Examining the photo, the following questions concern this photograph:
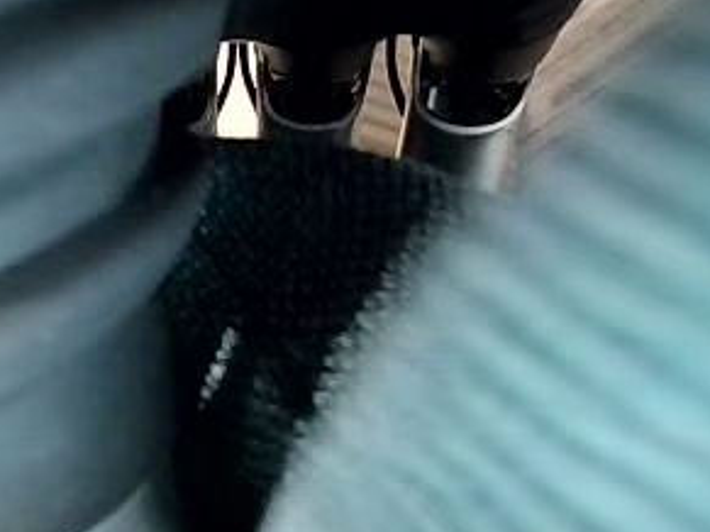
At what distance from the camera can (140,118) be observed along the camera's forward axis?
5.7 cm

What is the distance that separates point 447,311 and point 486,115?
115mm

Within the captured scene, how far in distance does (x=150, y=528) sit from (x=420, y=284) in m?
0.041

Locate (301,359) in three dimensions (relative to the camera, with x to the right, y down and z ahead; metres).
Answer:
(-0.007, 0.012, 0.093)

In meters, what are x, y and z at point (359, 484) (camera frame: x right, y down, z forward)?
(0.000, 0.017, 0.055)

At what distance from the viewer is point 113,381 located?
0.064 m

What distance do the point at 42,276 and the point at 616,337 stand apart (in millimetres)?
40

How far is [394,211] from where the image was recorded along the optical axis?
10.4 cm

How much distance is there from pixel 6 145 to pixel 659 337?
4.2cm

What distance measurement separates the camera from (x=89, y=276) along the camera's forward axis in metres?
0.057

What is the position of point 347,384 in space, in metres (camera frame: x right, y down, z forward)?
(-0.001, 0.010, 0.061)

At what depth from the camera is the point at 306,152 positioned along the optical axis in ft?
0.344

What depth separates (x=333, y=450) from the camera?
0.060 meters

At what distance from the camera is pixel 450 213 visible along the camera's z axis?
0.105 meters

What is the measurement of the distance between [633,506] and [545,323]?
1.1 cm

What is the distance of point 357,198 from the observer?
0.104 m

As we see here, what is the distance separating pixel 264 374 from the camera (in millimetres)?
92

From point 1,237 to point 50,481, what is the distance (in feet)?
0.083
